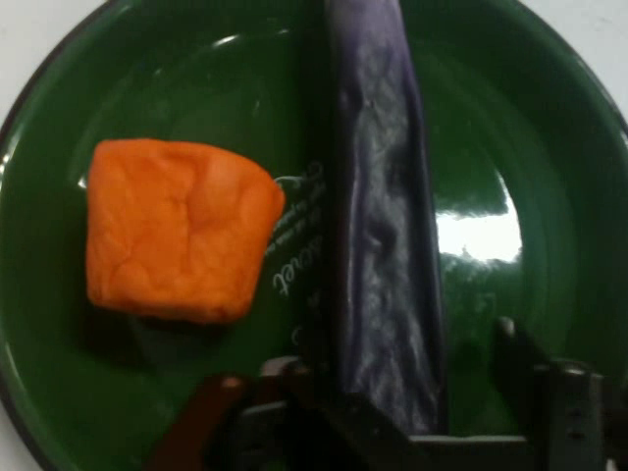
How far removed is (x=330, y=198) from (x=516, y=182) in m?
0.072

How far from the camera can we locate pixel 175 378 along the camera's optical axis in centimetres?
20.8

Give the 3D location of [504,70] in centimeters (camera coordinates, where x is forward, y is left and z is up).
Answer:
(22.5, -7.2, 6.2)

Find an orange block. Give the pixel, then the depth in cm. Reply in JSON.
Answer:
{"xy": [177, 231], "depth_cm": 17.3}

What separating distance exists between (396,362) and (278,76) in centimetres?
12.4

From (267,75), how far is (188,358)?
0.112 m

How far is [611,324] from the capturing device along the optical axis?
20.5 cm

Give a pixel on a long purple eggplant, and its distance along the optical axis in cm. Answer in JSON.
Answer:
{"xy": [382, 225], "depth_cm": 17.7}

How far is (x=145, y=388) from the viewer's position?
20.7 centimetres

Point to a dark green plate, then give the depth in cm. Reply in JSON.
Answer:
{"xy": [530, 118], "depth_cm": 22.6}

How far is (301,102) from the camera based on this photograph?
0.760 feet

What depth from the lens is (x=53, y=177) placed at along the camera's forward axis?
208 millimetres

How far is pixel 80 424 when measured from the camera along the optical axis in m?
0.189

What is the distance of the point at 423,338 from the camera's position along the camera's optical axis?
0.172 m

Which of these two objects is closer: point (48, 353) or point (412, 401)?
point (412, 401)

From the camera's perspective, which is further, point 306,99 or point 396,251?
point 306,99

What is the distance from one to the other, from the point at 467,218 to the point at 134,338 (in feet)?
0.424

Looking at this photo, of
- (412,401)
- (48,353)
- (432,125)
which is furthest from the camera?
(432,125)

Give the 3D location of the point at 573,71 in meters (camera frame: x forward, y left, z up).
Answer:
(0.213, -0.092, 0.058)

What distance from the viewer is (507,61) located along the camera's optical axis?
0.223 metres
